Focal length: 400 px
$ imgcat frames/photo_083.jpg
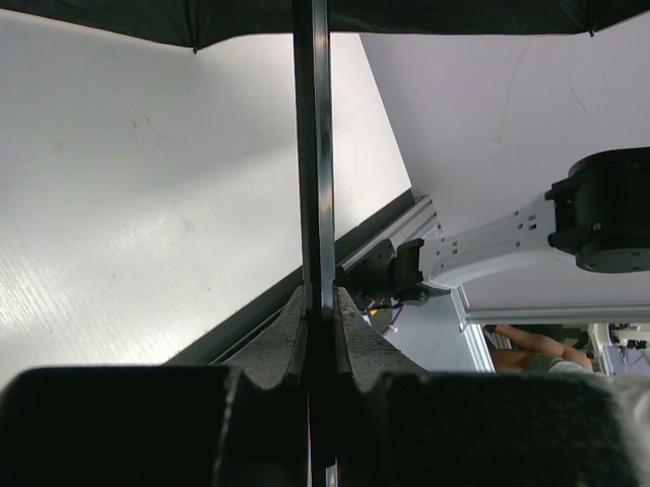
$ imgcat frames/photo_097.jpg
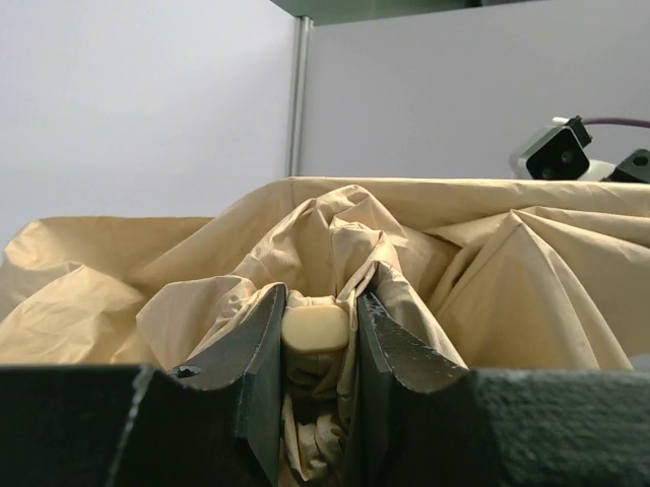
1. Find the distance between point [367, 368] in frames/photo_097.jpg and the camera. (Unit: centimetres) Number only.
8.2
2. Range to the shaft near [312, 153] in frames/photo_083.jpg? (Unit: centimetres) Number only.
9.5
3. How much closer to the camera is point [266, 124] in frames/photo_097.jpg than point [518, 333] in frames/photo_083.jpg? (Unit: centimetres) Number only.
133.1
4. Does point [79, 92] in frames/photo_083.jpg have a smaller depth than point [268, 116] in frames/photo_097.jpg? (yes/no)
Yes
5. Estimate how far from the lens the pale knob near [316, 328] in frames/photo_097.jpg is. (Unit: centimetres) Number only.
10.6
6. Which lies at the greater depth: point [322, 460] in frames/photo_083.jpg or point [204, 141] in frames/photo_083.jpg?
point [204, 141] in frames/photo_083.jpg
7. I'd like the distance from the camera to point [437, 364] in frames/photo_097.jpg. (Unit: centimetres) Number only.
7.5
